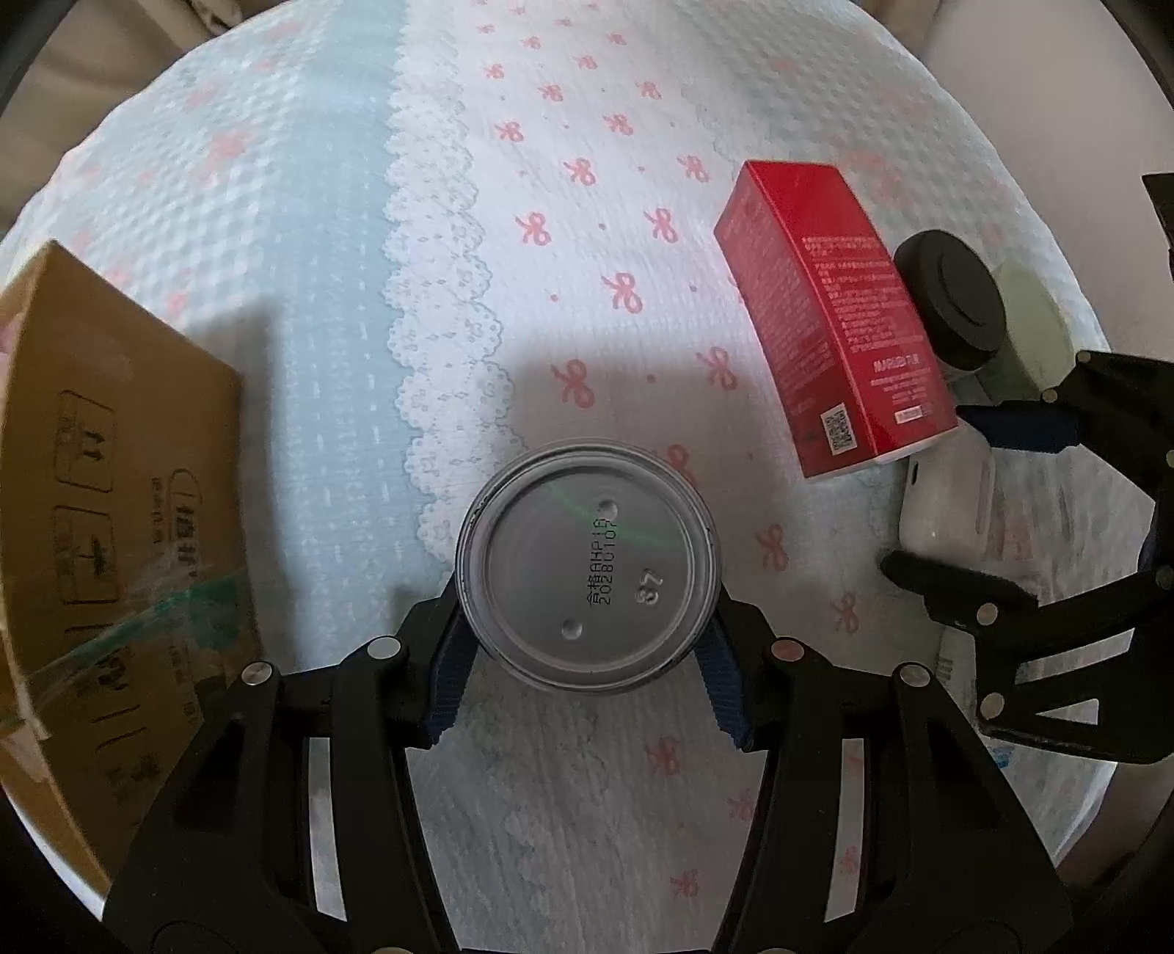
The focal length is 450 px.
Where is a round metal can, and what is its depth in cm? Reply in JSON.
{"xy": [588, 564], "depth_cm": 8.4}
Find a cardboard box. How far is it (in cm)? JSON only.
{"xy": [845, 346], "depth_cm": 9.8}
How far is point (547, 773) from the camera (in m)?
0.101
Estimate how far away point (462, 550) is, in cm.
8.4
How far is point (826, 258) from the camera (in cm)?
10.1
